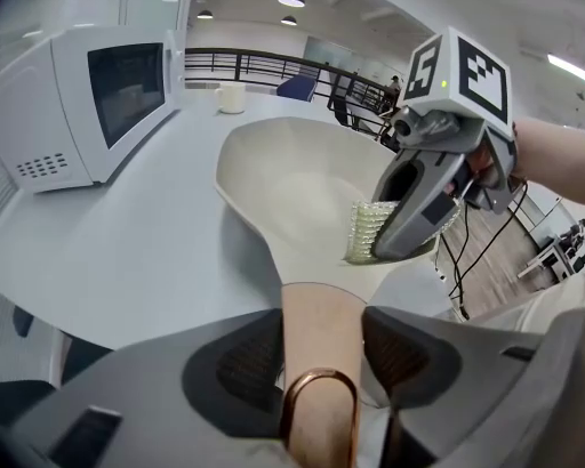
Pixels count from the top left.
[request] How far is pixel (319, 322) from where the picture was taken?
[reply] 8.7 centimeters
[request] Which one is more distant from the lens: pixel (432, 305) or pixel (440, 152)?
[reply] pixel (432, 305)
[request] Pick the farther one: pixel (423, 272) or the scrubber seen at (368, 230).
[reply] pixel (423, 272)
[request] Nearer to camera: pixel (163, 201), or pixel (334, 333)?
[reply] pixel (334, 333)
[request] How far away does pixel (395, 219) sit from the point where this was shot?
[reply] 11.4 centimeters
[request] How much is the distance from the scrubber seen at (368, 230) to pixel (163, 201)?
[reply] 28.4 centimeters
